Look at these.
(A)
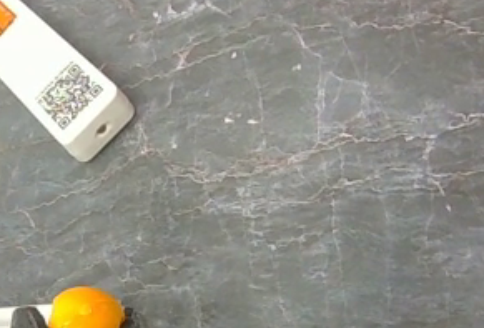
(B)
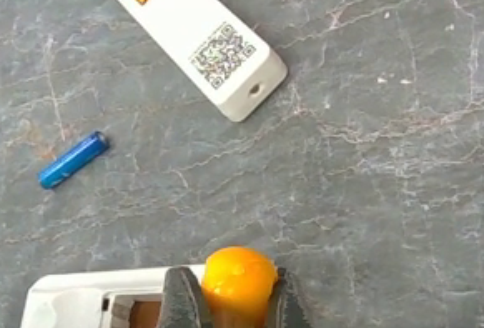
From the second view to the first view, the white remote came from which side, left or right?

Right.

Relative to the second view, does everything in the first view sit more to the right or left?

Left.

